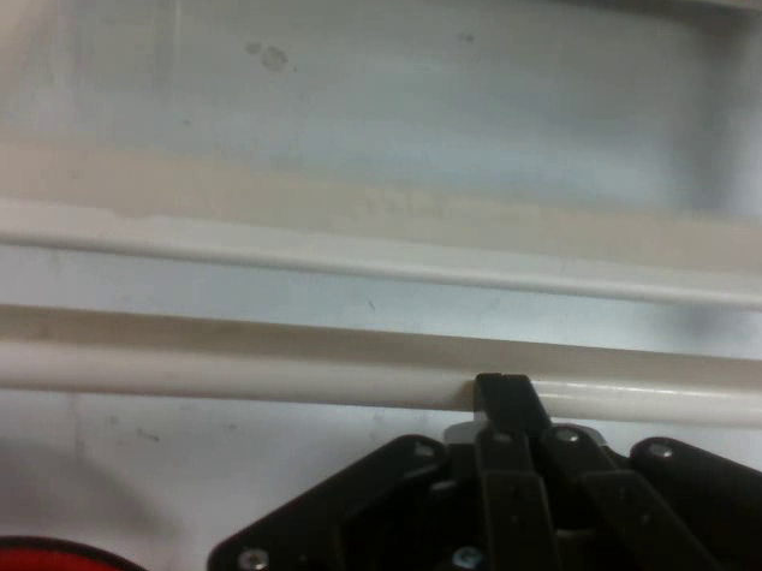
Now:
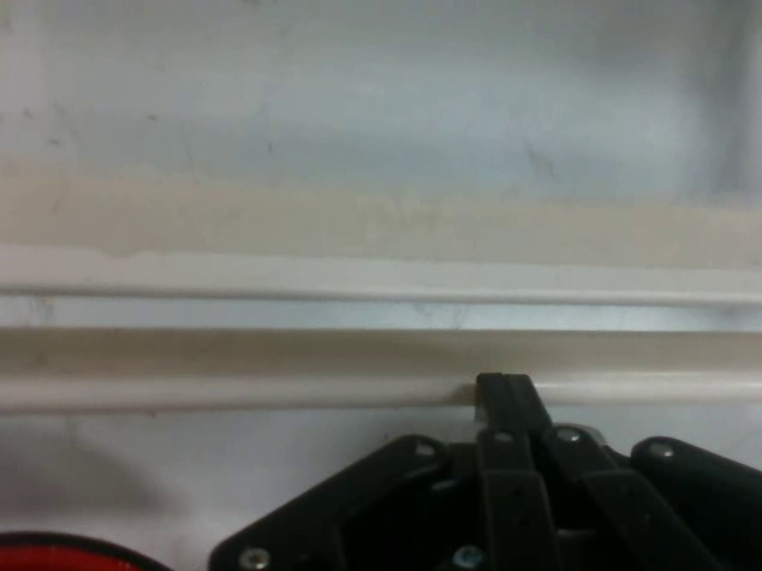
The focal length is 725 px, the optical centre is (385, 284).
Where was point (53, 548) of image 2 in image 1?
[55, 554]
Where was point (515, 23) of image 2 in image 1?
[512, 88]
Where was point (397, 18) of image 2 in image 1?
[403, 79]
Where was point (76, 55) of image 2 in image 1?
[105, 100]
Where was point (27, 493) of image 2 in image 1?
[30, 506]
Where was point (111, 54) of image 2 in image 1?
[137, 101]
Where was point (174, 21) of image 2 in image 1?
[197, 73]
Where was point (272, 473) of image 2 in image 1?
[263, 498]
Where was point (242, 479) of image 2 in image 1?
[234, 503]
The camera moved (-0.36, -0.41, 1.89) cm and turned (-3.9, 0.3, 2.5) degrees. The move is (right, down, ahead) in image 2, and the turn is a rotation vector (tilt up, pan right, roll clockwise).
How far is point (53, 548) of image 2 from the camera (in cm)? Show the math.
In image 1: (55, 554)
Lens distortion: small
Without the rotation = (55, 554) rotated by (3.9, -0.3, -2.5) degrees = (69, 513)
Disparity in y = 513 - 548 = -35 px
Pixels from centre = 513 - 284 = 229 px
Depth = (focal length * move down - pixels from centre * move ahead) / disparity = (725 * (-0.41) - 229 * 1.89) / (-35) = (-297.25 - 432.81) / (-35) = -730.06 / (-35) = 20.9 cm
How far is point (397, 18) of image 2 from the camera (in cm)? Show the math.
In image 1: (403, 79)
Lens distortion: small
Without the rotation = (403, 79) rotated by (3.9, -0.3, -2.5) degrees = (389, 24)
Disparity in x = 389 - 397 = -8 px, too small to triangulate
Depth ~ 34.3 cm
